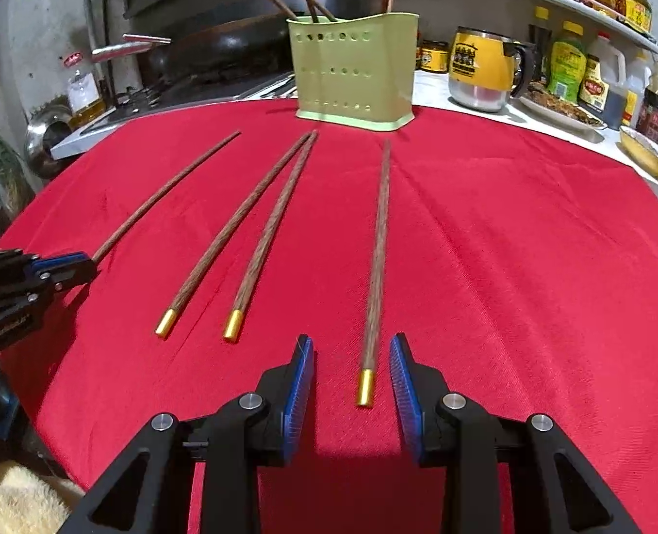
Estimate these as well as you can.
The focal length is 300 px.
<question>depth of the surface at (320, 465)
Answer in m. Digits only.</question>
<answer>0.098</answer>
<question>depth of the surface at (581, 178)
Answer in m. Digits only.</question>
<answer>0.228</answer>
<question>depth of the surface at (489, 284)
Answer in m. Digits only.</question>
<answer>0.150</answer>
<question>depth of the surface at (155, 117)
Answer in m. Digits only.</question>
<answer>0.479</answer>
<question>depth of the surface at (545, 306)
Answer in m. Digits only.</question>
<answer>0.135</answer>
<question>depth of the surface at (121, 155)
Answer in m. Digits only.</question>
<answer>0.357</answer>
